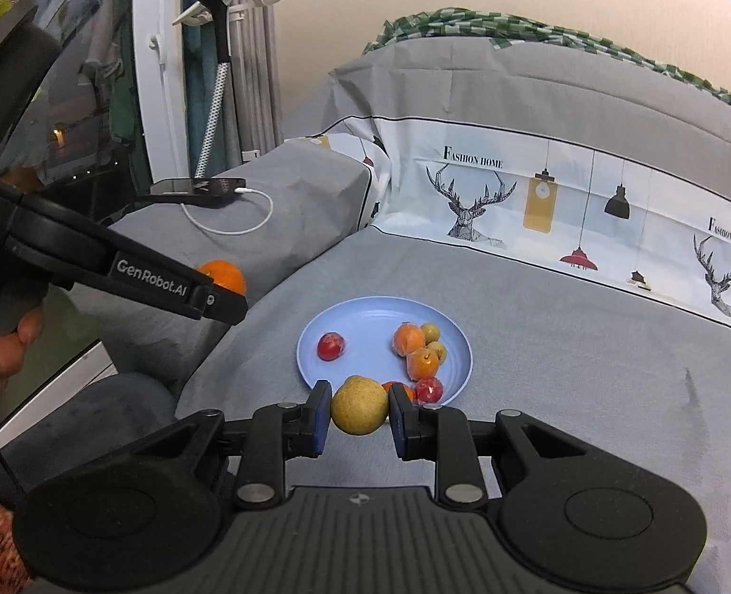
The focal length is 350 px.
(1) I want the one farther from the camera, the spot at pixel 548,52 or the yellow-green pear near 359,406.
Solution: spot at pixel 548,52
(2) The spot at pixel 512,472 — depth in inches? Number only.
Solution: 2.8
(3) Judging from the image, how far is the yellow-green pear near 359,406 from the spot at pixel 548,52 in inches? Number only.
Solution: 30.6
(4) Camera-to-spot at pixel 564,452 range in inches? Number only.
Solution: 2.8
(5) Give the depth of the spot at pixel 131,379 relative to the camera. Give it in inches. Number only.
Solution: 12.3
(6) Check which of the spot at pixel 492,62 and the spot at pixel 263,362 is farther from the camera.
Solution: spot at pixel 492,62
(7) How far does the spot at pixel 128,220 lie from the point of view of this shot in inches? Number only.
Solution: 14.5
